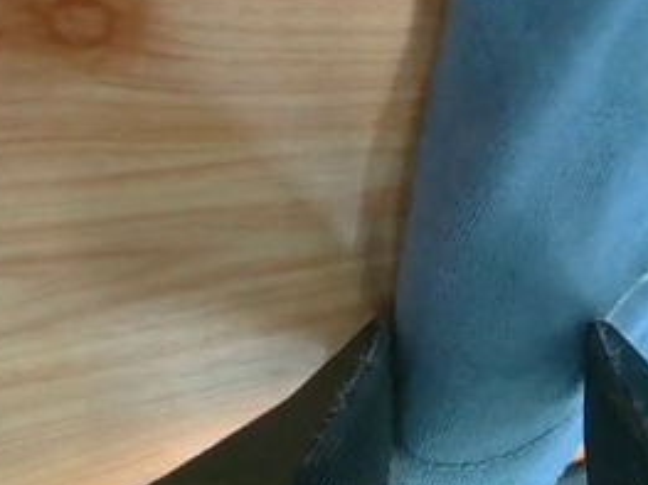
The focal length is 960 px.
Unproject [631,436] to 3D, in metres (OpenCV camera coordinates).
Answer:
(0.030, 0.019, 0.092)

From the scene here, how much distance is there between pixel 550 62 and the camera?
0.110 m

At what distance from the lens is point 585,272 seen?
133mm

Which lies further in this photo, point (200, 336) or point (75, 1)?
point (200, 336)

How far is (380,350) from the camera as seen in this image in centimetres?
12.9

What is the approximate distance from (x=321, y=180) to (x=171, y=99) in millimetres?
24

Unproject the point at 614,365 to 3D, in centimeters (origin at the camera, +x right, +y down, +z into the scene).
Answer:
(3.6, 1.5, 11.5)

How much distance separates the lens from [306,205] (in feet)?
0.405

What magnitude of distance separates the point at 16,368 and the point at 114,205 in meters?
0.026

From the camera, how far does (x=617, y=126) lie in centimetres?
12.1

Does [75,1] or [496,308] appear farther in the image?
[496,308]

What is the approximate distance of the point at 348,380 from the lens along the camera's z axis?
0.115 m

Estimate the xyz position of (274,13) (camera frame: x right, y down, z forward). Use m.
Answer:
(-0.005, -0.024, 0.103)

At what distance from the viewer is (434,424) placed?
0.144 meters

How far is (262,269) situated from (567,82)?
0.046 metres

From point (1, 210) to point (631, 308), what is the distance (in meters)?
0.093

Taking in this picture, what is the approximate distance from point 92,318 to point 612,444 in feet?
0.209

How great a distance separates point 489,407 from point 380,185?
0.039m

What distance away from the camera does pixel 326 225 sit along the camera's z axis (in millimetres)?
127

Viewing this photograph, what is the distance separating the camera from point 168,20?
10.0cm

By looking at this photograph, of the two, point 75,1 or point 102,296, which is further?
point 102,296
